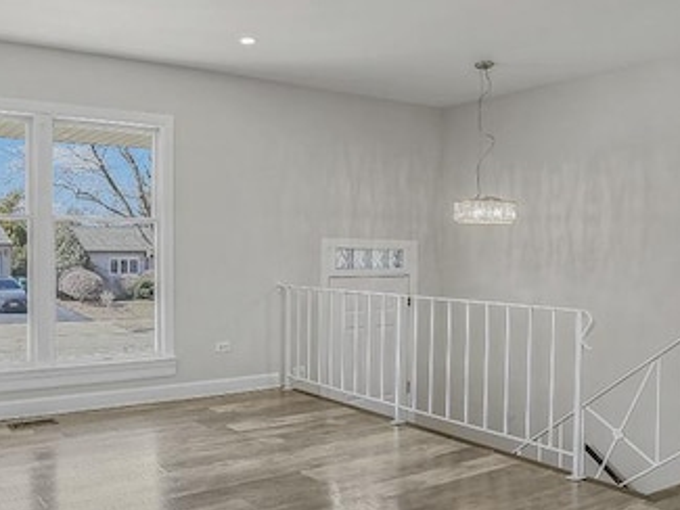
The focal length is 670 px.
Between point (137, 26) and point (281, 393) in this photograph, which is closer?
point (137, 26)

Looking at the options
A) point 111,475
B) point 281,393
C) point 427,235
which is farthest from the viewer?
point 427,235

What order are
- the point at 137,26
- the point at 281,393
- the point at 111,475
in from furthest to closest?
the point at 281,393 → the point at 137,26 → the point at 111,475

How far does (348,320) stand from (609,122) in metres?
2.71

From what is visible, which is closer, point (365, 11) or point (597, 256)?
point (365, 11)

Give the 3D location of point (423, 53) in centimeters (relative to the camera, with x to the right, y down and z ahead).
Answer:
(59, -150, 523)

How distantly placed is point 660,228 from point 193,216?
3609mm

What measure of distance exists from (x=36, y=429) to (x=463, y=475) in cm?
269

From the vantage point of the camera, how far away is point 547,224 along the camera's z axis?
6412 mm

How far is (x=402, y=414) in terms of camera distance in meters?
4.80

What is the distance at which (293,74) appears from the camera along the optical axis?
5663 mm

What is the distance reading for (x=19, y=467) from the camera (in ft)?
11.3

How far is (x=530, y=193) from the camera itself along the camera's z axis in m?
6.55

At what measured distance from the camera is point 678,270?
5.55m

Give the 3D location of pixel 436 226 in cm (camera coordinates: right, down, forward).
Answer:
(95, -29, 722)

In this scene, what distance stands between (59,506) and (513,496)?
217 cm

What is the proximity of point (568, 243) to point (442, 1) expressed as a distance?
285cm

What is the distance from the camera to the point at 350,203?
6.43m

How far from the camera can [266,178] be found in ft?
19.0

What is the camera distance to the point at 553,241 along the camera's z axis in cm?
636

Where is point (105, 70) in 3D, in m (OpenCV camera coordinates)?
(-1.78, -1.40, 4.90)

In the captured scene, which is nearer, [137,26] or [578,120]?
[137,26]

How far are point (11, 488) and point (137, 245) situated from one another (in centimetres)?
234
